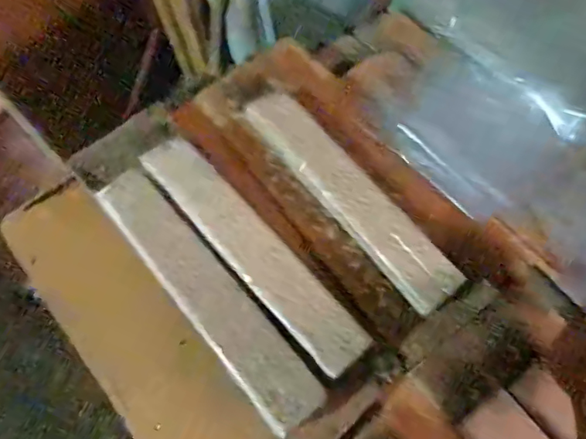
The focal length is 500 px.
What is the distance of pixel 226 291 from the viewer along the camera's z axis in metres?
0.577

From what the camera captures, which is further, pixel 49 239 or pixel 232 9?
pixel 232 9

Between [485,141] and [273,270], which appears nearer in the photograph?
[273,270]

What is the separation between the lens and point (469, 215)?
70.7 cm

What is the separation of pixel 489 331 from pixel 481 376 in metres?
0.052

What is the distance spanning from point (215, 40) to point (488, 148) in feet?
2.758

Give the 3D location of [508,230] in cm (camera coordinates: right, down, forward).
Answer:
(29.5, 1.5, 68.3)

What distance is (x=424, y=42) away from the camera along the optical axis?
2.756ft

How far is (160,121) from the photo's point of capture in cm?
71.4

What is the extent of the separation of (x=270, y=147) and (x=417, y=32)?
367 mm

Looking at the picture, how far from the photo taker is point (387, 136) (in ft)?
2.501

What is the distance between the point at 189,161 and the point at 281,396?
33.3cm

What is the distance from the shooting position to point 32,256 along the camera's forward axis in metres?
0.654

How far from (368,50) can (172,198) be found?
438 millimetres

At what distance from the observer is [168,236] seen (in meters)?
0.589

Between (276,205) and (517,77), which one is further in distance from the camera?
(517,77)

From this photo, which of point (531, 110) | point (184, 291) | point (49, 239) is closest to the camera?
point (184, 291)

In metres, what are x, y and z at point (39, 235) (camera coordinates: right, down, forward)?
(-0.334, 0.021, 0.658)

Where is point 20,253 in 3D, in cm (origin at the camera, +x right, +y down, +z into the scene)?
(-35.5, 4.4, 65.0)

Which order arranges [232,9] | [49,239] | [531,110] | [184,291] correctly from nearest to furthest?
[184,291] < [49,239] < [531,110] < [232,9]

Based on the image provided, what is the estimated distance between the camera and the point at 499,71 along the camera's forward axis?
765 millimetres

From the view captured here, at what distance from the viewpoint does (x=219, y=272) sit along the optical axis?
22.92 inches

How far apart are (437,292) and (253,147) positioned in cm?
31.7
